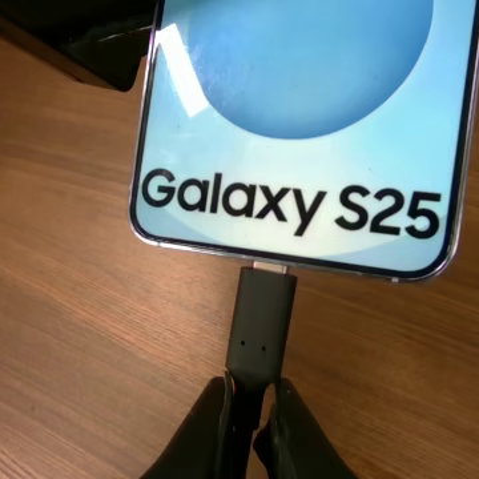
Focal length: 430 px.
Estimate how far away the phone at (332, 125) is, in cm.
8.9
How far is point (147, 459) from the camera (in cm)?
32.9
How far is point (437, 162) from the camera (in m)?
0.079
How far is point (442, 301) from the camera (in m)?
0.322
